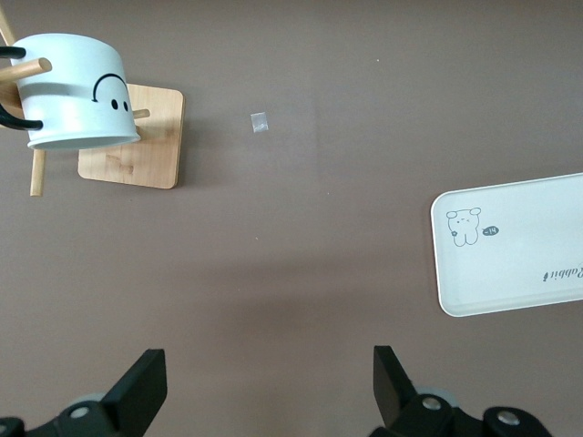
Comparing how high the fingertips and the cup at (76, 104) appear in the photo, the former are lower.
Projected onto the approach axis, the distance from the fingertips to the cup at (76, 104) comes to 14.5 centimetres.
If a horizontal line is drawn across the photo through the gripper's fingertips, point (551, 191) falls above it.
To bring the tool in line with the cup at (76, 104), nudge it left.
